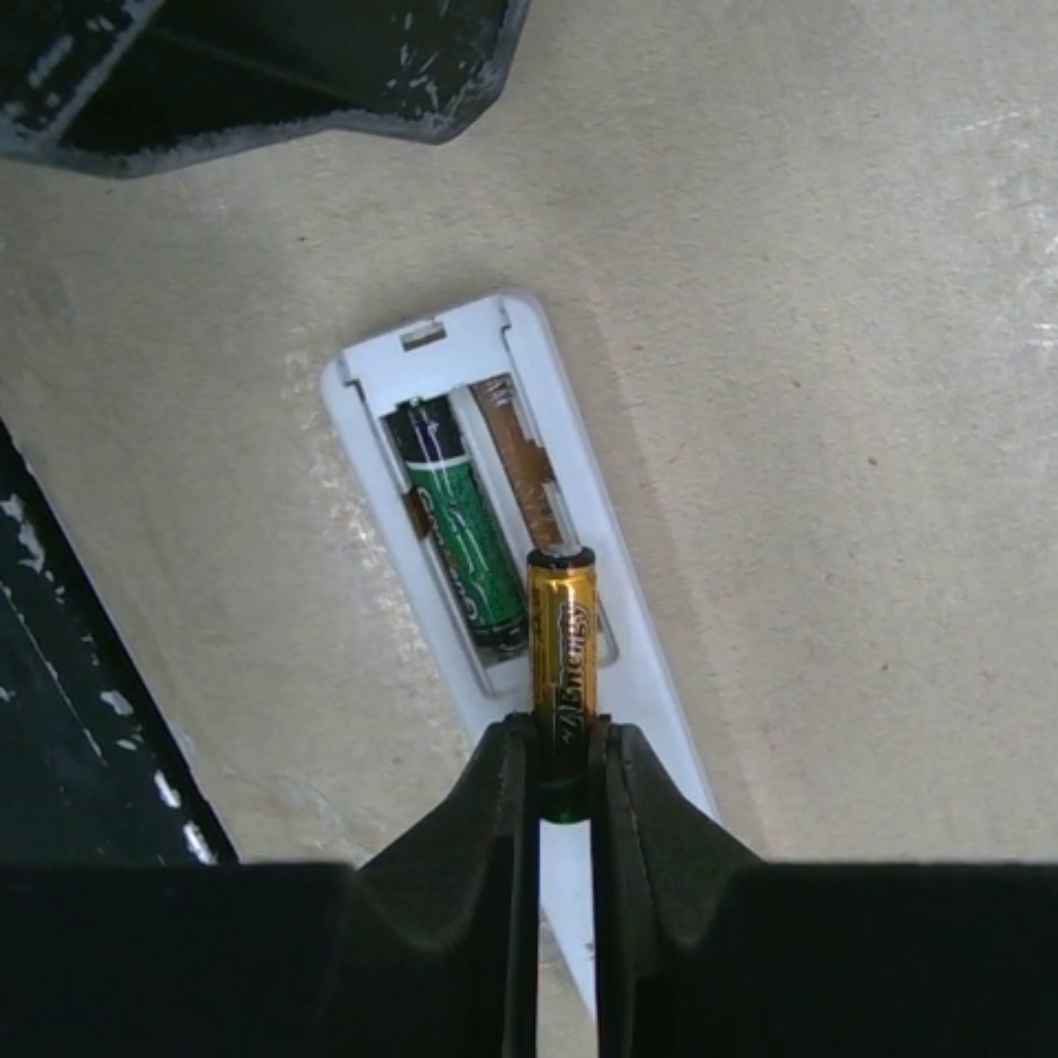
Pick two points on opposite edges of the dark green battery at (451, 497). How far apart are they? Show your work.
Actual size: about 4.4 cm
Edges: (413, 402), (514, 654)
Size in the image = sqrt((514 - 413)^2 + (654 - 402)^2) = 271 px
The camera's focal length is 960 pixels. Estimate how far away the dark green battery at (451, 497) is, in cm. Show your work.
Depth = focal length * actual size / size in the image = 960 * 4.4 / 271 = 15.6 cm
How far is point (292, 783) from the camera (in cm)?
19.0
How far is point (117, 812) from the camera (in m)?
0.188
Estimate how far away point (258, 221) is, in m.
0.156
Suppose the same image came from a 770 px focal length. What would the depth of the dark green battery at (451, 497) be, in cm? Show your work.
Depth = focal length * actual size / size in the image = 770 * 4.4 / 271 = 12.5 cm
